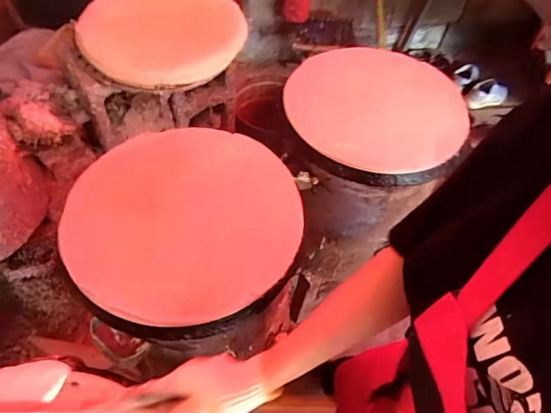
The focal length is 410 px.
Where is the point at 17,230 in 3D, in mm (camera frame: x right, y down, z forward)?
(-578, 55, 918)

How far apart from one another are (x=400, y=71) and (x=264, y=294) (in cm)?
66.0

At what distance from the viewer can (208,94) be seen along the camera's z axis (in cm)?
115.4

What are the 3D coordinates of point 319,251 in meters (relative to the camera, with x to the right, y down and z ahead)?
(0.117, 0.121, 1.093)

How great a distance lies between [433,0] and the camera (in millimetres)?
2348

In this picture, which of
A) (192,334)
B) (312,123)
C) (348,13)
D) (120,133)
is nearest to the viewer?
(192,334)

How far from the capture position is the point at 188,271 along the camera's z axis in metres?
0.640

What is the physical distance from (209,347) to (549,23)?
4.554 ft

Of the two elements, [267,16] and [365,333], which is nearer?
[365,333]

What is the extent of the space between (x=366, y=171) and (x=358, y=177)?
1.9cm

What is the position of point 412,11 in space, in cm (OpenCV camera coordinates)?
(79.4, -113.1, 238.0)

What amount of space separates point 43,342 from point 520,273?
55.79 inches

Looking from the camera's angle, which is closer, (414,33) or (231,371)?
(231,371)

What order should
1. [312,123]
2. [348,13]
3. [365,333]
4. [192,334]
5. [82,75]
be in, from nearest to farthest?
[365,333], [192,334], [312,123], [82,75], [348,13]

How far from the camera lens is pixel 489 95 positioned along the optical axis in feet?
7.631

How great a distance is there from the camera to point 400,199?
34.37 inches

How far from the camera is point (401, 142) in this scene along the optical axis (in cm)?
84.7

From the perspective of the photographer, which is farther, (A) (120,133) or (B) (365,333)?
(A) (120,133)

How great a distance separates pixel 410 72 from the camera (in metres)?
0.975

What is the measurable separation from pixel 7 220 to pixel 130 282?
47.0cm

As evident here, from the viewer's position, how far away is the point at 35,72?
57.17 inches

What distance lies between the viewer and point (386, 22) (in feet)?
7.883

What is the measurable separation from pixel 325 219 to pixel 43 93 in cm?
71.1
